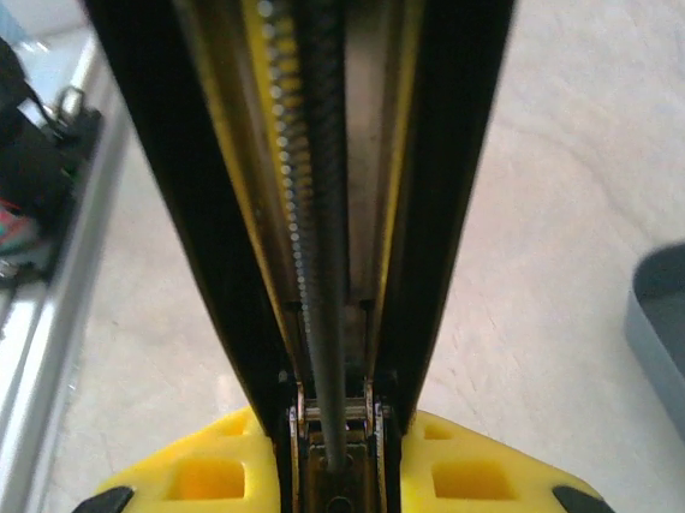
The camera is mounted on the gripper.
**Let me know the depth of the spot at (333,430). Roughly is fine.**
About 7 cm from the camera.

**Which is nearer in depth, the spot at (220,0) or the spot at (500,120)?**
The closer one is the spot at (220,0).

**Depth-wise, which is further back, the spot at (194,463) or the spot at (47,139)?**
The spot at (47,139).

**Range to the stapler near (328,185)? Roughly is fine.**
Somewhere near 5 cm.

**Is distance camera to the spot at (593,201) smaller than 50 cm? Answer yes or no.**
yes

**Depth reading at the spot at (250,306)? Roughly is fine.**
6 cm from the camera.

